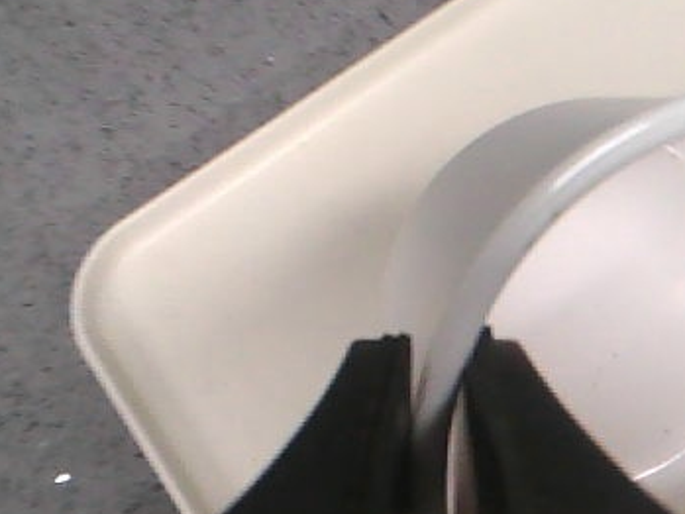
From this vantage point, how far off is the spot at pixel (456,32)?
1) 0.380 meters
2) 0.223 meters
1)
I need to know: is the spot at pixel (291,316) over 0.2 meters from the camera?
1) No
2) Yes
2)
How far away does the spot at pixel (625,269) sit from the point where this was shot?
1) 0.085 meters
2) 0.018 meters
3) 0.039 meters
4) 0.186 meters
4)
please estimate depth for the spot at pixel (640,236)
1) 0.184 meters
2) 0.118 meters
1)
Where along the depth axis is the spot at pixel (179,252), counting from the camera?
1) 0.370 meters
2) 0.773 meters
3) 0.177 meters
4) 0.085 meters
1)
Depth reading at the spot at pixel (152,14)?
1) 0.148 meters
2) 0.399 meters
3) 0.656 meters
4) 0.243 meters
2)
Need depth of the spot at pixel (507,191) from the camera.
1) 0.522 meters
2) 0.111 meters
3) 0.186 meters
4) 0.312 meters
2)
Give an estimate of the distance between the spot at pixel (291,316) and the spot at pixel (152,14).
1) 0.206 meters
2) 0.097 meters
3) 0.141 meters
3)
